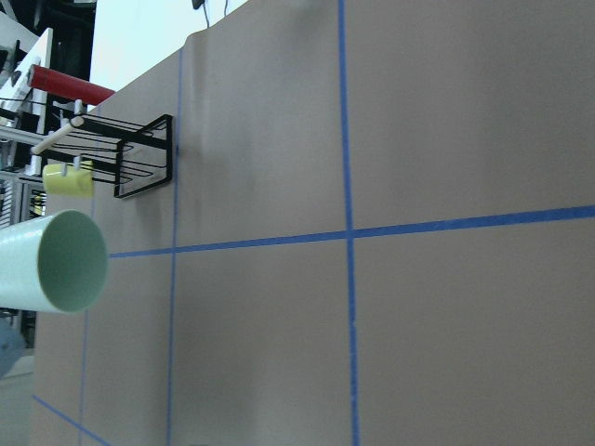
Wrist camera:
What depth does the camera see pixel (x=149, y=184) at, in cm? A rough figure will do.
85
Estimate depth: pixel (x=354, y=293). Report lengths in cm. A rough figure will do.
50
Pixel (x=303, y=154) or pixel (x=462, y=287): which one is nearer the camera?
pixel (x=462, y=287)
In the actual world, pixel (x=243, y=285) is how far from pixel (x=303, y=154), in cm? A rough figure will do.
22
